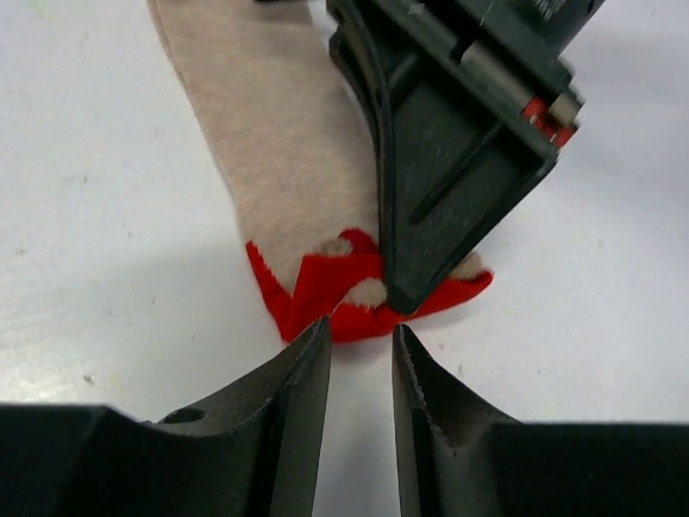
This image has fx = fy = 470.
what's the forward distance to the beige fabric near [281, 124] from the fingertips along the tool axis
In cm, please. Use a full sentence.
To be level with the beige fabric near [281, 124], the gripper must still advance 11.5 cm.

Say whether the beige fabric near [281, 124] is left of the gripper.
Yes

